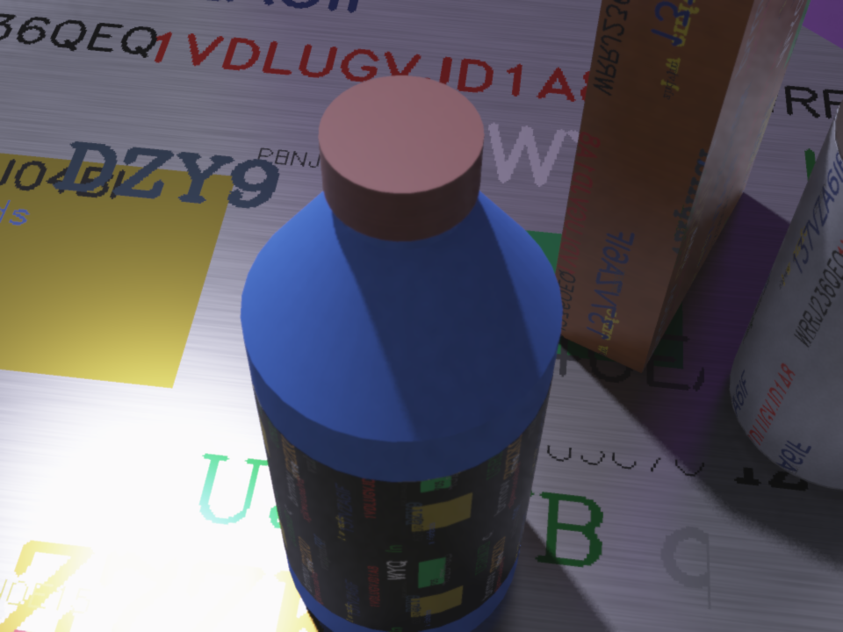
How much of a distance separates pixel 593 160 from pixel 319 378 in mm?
127

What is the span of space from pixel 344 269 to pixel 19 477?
0.183 meters

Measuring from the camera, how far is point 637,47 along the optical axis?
0.283 m

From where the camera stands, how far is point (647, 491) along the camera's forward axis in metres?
0.353

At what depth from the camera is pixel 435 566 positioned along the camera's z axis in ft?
0.913

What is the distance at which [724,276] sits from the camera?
404mm

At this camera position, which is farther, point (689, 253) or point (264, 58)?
point (264, 58)

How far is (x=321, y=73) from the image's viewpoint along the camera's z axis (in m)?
0.464

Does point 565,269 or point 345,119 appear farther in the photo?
point 565,269

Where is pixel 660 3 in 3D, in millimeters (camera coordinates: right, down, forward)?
(56, -74, 270)

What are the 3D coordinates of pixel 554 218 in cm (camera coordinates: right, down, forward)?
(4.9, -3.6, 41.9)

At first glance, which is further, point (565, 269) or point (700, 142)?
point (565, 269)

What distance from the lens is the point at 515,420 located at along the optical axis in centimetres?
24.0

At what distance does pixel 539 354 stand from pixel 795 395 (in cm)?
12.4

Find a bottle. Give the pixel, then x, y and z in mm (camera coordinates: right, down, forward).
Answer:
[401,368], at (-4, 10, 223)

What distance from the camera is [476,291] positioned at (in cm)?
22.3

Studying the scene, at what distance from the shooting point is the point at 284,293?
0.759ft

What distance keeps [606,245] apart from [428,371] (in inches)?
5.27
